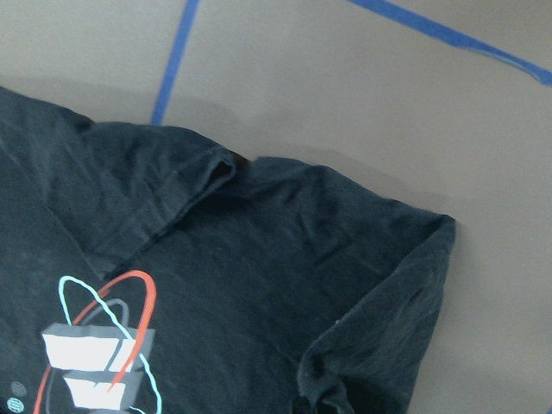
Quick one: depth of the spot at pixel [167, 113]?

approximately 333 mm

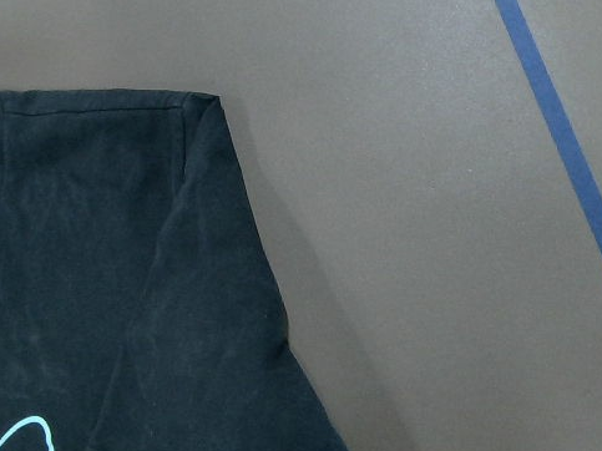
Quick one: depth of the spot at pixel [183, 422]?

approximately 295 mm

